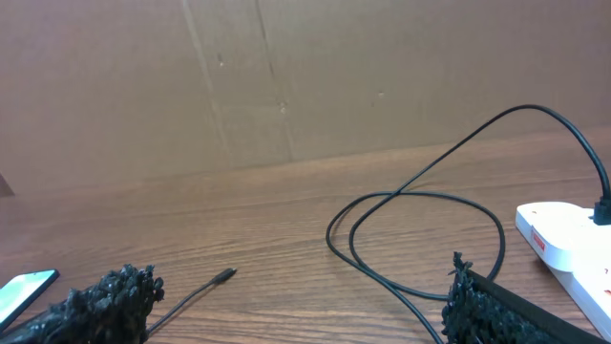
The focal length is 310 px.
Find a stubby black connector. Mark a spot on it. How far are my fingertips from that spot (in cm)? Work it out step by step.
Where the fingertips would meet: at (302, 284), depth ≈ 9.5 cm
Stubby black connector: at (601, 219), depth ≈ 27.2 cm
Forward = object depth - fingertip depth = 27.2 - 9.5 = 17.7 cm
Right of the fingertips ≈ 26.5 cm
Down from the fingertips ≈ 0.8 cm
Straight-line distance = sqrt(forward^2 + right^2 + down^2) = sqrt(17.7^2 + 26.5^2 + 0.8^2) = 31.9 cm
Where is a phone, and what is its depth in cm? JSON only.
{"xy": [24, 288], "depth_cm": 43.3}
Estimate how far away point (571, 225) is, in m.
0.29
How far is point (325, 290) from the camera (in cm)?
33.0
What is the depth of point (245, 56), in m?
0.59
